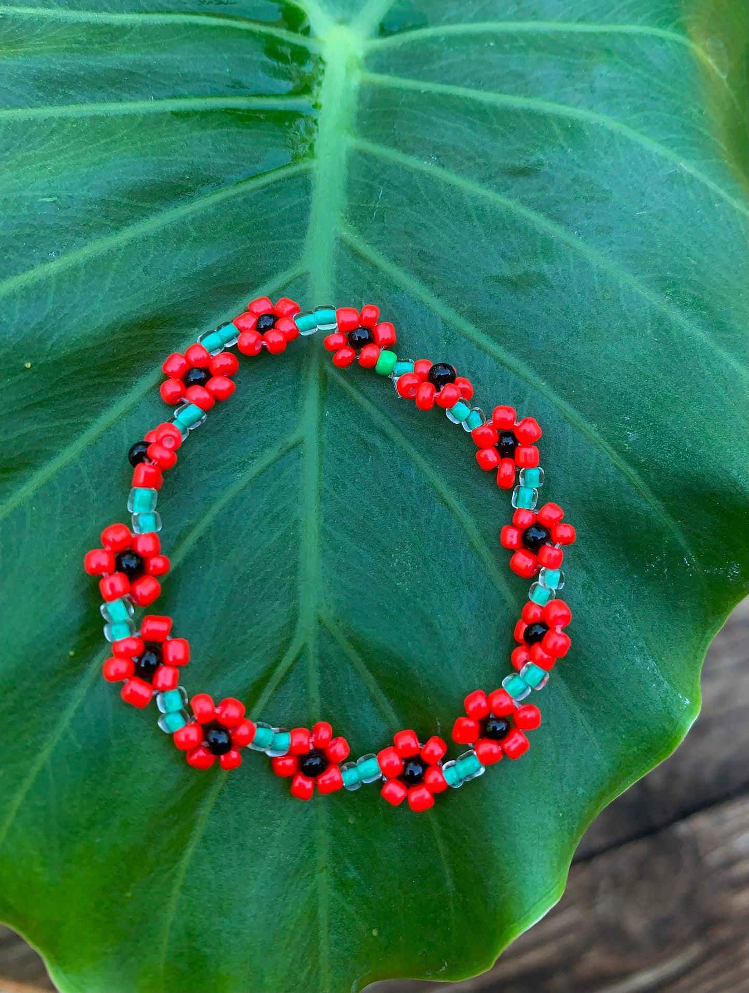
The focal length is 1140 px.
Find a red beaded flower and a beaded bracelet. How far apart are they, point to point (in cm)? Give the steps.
Red beaded flower: at (495, 726), depth: about 14.1 cm
Beaded bracelet: at (319, 746), depth: about 14.0 cm
Offset across the image: about 2.2 cm
Depth offset = 14.1 - 14.0 = 0.1 cm
Total distance = sqrt(offset across the image^2 + depth offset^2) = sqrt(2.2^2 + 0.1^2) = 2.2 cm
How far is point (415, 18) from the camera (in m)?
0.14
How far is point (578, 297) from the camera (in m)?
0.14
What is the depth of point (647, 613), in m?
0.14
